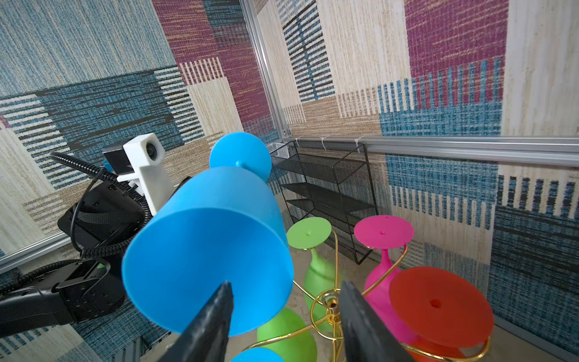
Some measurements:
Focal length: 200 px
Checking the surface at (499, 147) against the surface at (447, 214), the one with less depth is the surface at (499, 147).
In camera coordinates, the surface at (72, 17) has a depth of 49.6 cm.
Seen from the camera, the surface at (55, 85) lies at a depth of 49.7 cm.
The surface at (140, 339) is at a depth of 67.5 cm.
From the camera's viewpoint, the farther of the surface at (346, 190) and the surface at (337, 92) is the surface at (346, 190).
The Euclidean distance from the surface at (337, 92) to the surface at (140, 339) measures 96.3 cm.
